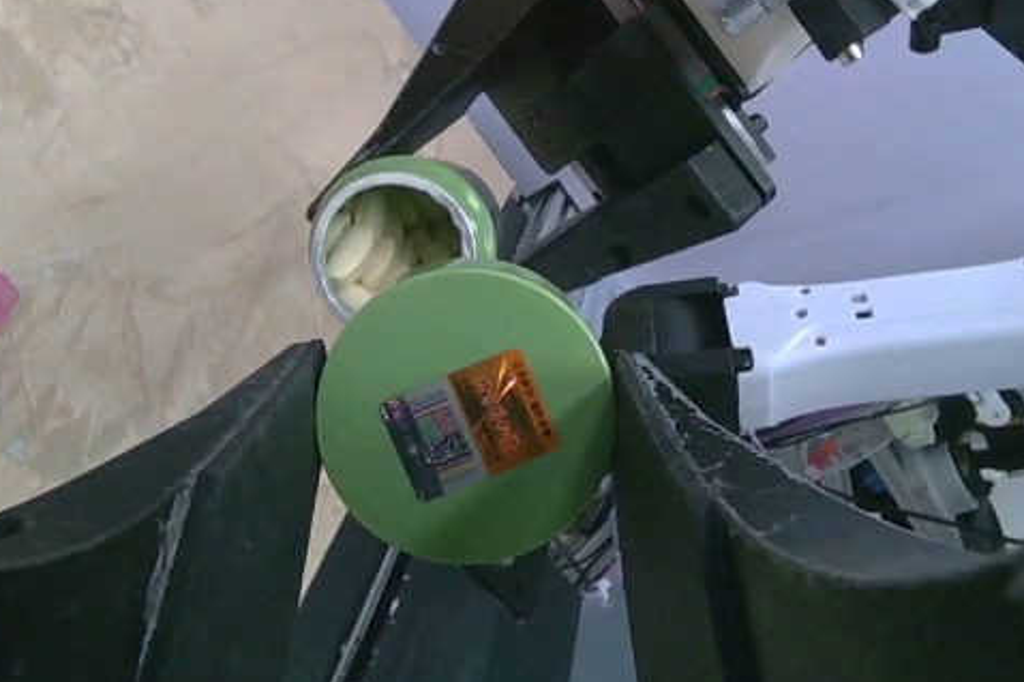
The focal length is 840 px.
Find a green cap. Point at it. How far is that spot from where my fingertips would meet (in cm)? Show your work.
Where the fingertips would meet: pixel (466, 374), depth ≈ 14.8 cm
Green cap: pixel (455, 346), depth ≈ 13.5 cm
Ahead = object depth − fingertip depth = 13.5 − 14.8 = -1.3 cm
Right of the fingertips ≈ -0.1 cm
Down from the fingertips ≈ -0.7 cm
Distance = √(ahead² + right² + down²) = √((-1.3)² + (-0.1)² + (-0.7)²) = 1.5 cm
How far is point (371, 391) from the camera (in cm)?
13.6
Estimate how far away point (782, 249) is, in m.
0.72
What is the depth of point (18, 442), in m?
0.27
